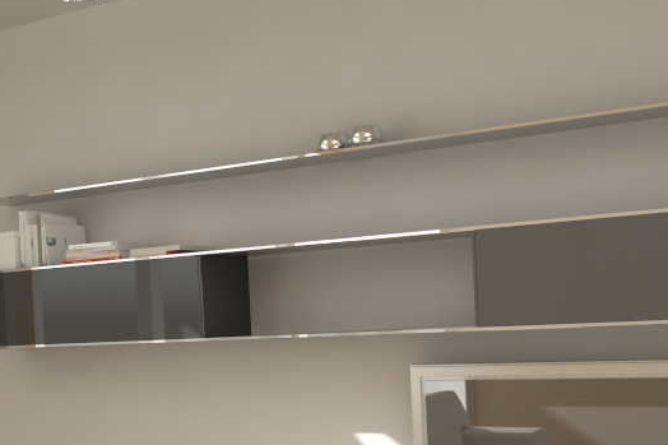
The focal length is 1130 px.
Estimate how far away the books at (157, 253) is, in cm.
417.9
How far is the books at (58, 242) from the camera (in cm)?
450.4
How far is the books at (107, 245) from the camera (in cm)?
433.7
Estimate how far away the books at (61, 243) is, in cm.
450.0
